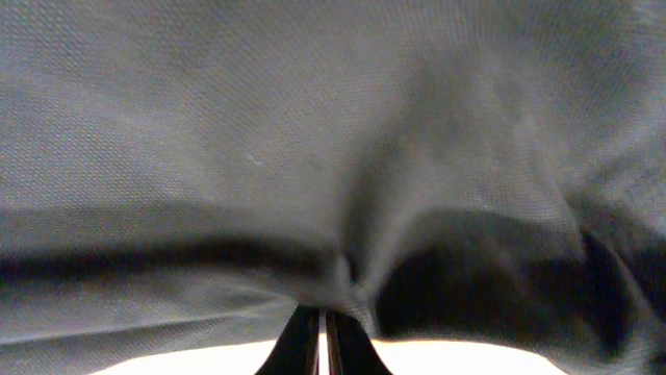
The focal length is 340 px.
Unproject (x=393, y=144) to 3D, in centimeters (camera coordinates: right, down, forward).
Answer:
(1.6, -1.0, 8.4)

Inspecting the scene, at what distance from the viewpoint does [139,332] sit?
0.10 metres

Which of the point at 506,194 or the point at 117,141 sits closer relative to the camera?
the point at 117,141

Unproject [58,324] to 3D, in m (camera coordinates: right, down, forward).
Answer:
(-0.074, 0.038, 0.091)

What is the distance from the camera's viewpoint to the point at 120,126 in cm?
7.1

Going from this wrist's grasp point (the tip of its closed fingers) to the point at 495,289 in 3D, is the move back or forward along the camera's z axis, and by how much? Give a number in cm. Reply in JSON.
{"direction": "forward", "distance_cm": 1.9}

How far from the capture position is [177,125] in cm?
7.3

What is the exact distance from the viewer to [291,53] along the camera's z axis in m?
0.07

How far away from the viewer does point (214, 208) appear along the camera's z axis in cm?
8.5

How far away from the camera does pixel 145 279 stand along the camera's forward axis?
0.09 m

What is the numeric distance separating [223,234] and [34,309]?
53 mm

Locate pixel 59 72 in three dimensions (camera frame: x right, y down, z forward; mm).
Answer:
(-50, -21, 62)

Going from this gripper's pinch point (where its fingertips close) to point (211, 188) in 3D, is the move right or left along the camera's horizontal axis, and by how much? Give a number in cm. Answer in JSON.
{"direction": "left", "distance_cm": 2.8}

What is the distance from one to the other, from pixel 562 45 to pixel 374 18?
4.4 centimetres

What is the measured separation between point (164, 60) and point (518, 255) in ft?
0.37

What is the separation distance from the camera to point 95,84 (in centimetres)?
6.5

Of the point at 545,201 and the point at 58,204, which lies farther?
the point at 545,201

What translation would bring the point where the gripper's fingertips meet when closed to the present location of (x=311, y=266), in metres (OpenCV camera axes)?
(-0.005, -0.012, 0.002)

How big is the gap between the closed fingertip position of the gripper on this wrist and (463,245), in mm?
46

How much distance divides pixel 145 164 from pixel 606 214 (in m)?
0.13

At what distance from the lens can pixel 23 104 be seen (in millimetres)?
64

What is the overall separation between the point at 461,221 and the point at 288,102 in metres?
0.06

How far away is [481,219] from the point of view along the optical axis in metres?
0.10

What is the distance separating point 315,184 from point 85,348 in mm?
87
